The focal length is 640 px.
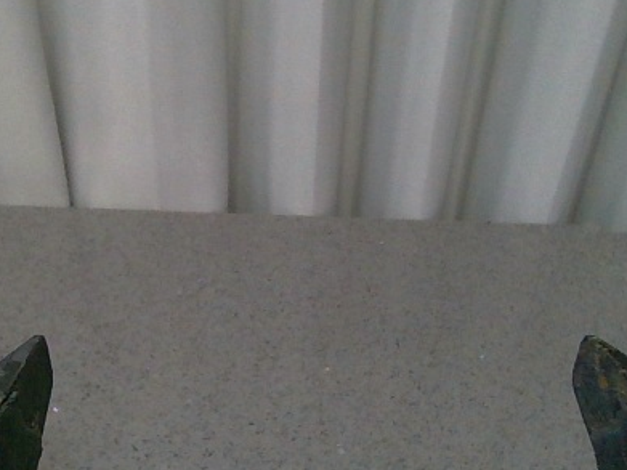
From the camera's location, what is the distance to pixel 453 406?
19.10 inches

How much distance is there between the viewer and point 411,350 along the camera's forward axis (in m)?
0.532

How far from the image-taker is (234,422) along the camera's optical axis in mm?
457

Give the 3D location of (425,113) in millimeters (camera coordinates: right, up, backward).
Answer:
(112, 124, -655)

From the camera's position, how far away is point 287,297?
1.892 ft

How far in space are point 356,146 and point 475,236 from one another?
0.517ft

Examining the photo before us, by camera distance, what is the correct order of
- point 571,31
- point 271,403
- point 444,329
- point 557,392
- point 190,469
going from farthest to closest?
point 571,31
point 444,329
point 557,392
point 271,403
point 190,469

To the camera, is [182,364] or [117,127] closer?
[182,364]

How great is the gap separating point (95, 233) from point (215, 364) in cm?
23.0

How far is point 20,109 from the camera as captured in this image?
2.011 ft

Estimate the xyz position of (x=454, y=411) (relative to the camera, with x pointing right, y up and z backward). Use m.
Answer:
(0.101, -0.128, -0.481)

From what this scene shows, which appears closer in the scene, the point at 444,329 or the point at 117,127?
the point at 444,329

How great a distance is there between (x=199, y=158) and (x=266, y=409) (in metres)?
0.301

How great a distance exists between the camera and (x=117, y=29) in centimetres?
58.4

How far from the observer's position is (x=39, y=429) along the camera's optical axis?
0.091 meters

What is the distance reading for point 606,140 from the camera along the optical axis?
72.7cm

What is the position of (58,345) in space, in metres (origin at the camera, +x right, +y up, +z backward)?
(-0.208, -0.091, -0.506)

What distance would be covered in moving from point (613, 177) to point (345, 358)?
412 millimetres

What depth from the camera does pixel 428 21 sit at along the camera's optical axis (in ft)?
1.989

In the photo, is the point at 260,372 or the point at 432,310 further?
the point at 432,310

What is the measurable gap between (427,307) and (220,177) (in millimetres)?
262

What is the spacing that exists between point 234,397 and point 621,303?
36.2 centimetres

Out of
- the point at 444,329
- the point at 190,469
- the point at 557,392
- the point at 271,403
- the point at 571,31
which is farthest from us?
the point at 571,31
